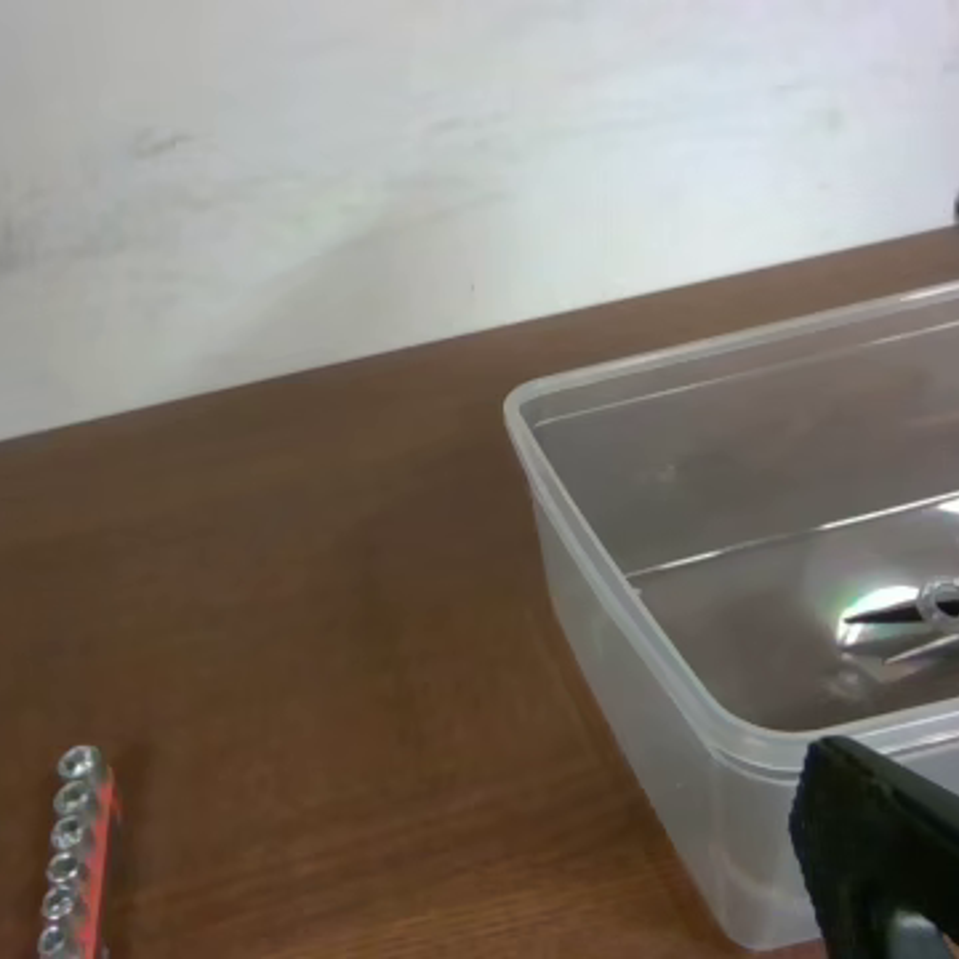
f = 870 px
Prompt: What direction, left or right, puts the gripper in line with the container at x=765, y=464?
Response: Right, judging by the image.

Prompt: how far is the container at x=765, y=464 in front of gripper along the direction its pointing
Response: Approx. 251 mm.

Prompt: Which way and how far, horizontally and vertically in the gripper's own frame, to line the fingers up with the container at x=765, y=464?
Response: It's 154 mm right and 78 mm down in the gripper's frame.

